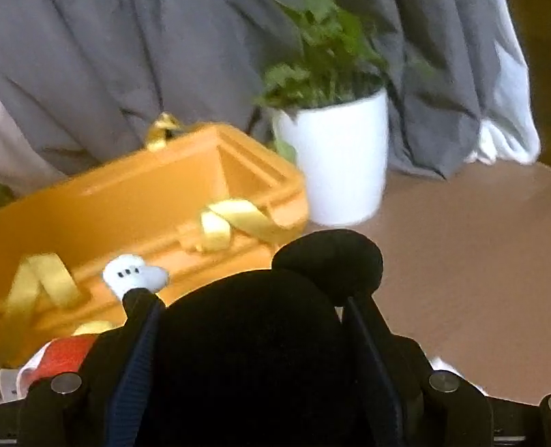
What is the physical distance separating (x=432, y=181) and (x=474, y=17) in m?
0.23

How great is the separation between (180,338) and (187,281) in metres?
0.22

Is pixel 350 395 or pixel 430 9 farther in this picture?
pixel 430 9

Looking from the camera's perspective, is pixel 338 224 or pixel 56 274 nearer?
pixel 56 274

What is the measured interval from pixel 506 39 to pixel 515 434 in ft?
1.86

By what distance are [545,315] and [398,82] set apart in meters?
0.36

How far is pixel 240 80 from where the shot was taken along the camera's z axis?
503 mm

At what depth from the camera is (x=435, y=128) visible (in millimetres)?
526

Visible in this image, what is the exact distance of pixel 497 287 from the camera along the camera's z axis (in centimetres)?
36.3

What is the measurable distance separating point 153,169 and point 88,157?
19.5 cm

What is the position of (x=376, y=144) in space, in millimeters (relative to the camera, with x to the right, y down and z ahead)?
(110, -84, 444)

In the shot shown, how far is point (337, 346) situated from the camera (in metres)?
0.10

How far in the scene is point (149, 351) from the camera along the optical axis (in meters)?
0.09

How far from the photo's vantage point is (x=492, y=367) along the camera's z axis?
293mm

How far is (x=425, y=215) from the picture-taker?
481 mm

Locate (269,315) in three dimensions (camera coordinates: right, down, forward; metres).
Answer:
(-0.001, 0.022, 0.097)

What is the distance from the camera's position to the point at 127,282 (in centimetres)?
15.2

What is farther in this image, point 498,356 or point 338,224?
point 338,224

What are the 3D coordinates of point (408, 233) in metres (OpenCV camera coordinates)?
(0.150, 0.013, 0.458)

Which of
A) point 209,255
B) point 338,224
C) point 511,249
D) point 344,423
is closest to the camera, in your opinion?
point 344,423

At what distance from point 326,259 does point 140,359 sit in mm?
65

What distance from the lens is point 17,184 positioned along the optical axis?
18.47 inches

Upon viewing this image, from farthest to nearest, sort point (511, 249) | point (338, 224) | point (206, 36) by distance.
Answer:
point (338, 224), point (206, 36), point (511, 249)
